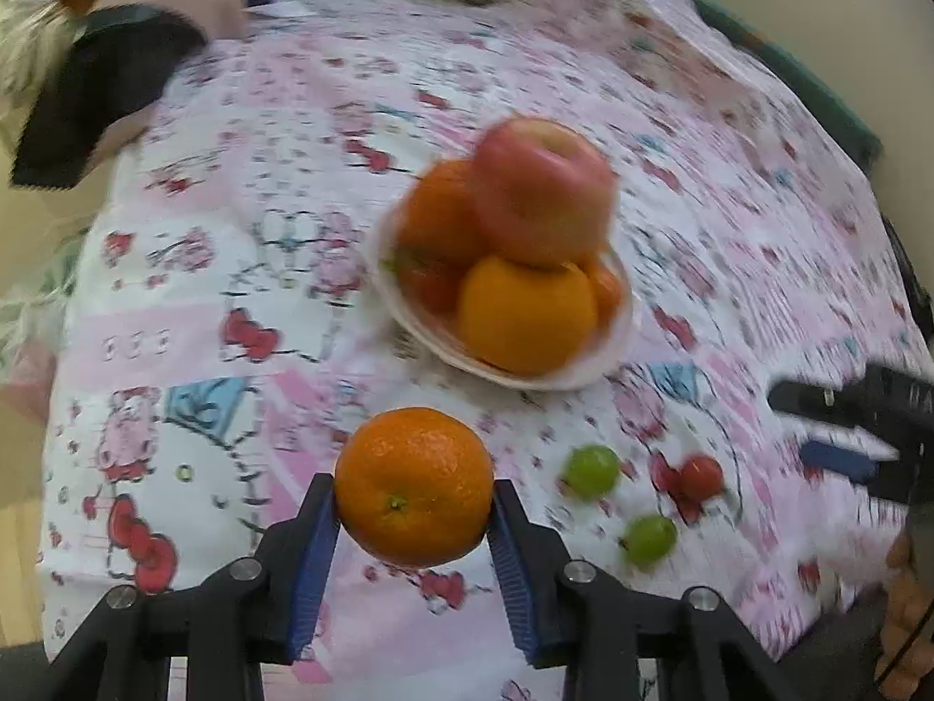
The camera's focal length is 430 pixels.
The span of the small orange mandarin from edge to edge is 4.1 cm.
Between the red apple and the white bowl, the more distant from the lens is the white bowl.
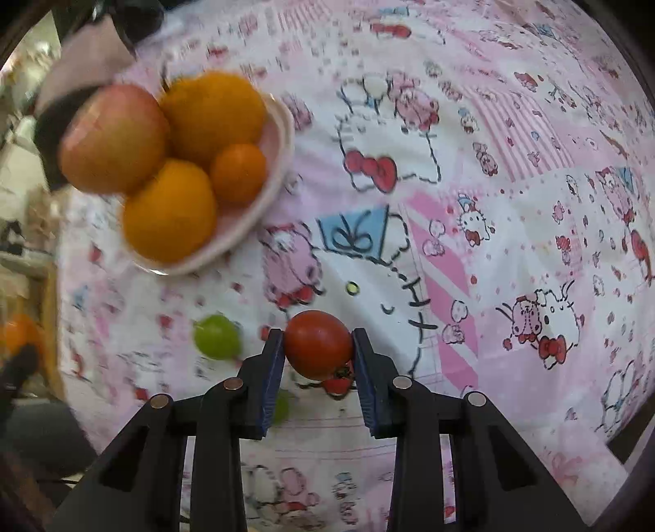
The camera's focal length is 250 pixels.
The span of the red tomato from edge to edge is 3.3 cm.
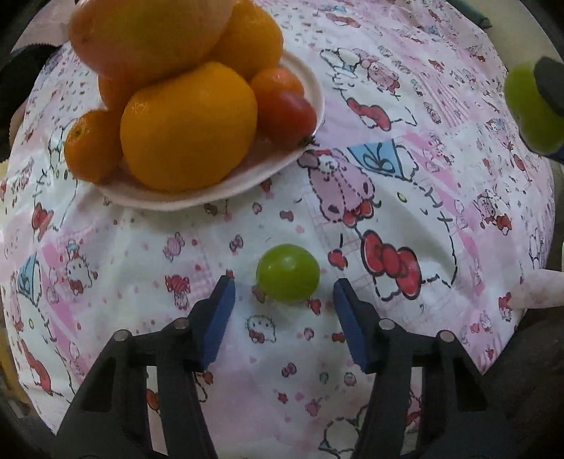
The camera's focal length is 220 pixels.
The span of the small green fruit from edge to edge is 3.4 cm.
